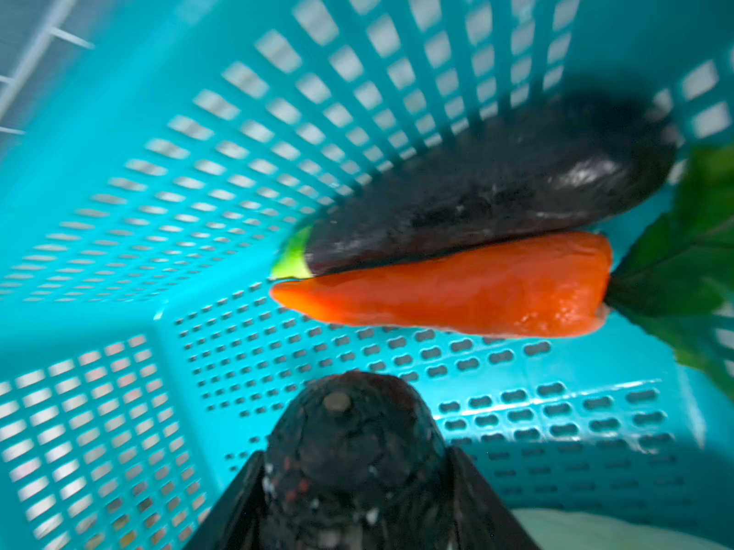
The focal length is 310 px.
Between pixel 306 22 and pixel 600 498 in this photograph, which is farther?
pixel 600 498

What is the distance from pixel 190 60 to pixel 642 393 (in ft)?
0.611

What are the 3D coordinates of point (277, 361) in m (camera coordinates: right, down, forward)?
(-0.058, 0.053, 0.195)

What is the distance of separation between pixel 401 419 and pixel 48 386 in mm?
220

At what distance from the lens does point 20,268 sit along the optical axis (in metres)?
0.120

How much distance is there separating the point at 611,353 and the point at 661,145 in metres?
0.078

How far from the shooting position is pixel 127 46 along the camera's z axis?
0.060 m

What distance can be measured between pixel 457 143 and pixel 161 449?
0.254 metres

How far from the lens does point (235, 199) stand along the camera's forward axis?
0.398ft

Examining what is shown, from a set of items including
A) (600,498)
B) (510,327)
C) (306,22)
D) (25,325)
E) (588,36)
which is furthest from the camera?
(25,325)

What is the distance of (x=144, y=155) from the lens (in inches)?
3.38

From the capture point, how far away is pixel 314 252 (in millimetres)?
140

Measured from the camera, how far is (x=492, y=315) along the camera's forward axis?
11.5cm

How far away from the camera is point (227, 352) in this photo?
8.16 inches

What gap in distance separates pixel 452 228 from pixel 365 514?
0.087 meters

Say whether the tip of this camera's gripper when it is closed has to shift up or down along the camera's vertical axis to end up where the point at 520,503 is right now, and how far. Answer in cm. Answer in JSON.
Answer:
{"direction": "down", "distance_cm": 5.3}

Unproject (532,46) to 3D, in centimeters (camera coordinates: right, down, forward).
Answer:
(4.5, -5.8, 8.9)

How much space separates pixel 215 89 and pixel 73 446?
21.9cm

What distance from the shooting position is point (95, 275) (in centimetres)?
14.9

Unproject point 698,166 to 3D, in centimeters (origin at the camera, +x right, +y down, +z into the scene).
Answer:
(9.6, -3.0, 9.7)

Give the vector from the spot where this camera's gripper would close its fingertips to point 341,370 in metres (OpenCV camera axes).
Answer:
(-0.010, -0.002, 0.086)

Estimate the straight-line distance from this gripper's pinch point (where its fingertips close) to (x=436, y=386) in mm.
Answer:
81

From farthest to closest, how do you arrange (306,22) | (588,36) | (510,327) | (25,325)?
(25,325)
(510,327)
(588,36)
(306,22)

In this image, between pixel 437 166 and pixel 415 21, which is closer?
pixel 415 21

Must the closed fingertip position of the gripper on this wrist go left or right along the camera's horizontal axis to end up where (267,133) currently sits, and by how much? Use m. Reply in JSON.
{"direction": "left", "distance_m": 0.024}

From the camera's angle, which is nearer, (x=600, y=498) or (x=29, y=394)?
(x=600, y=498)

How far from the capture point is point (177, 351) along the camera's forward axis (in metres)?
0.224
